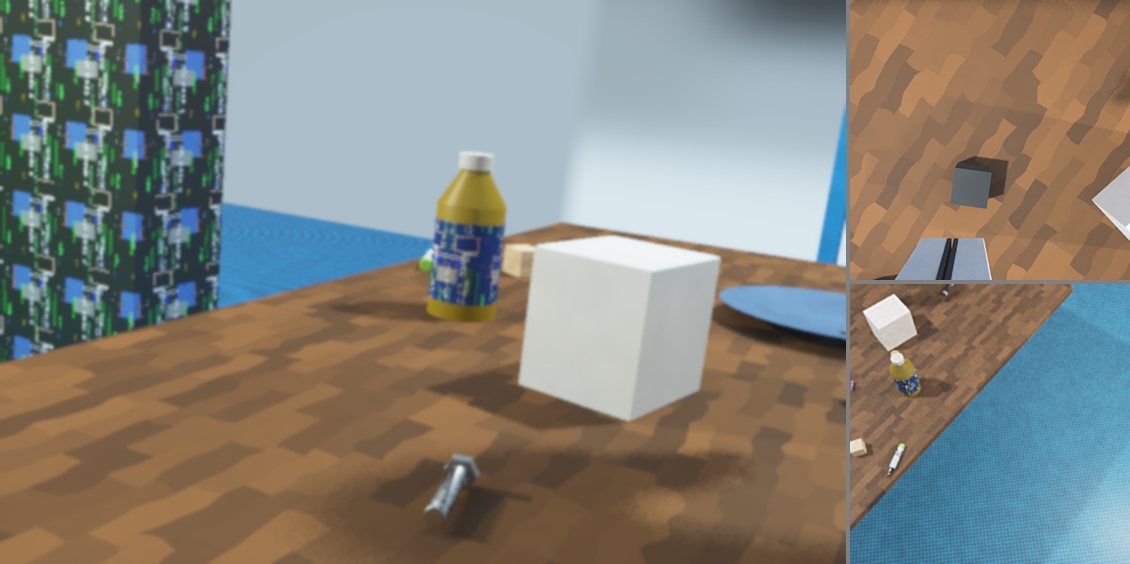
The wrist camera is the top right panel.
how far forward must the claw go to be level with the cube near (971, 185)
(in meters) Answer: Around 0.247 m.
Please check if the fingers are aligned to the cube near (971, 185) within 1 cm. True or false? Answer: False.
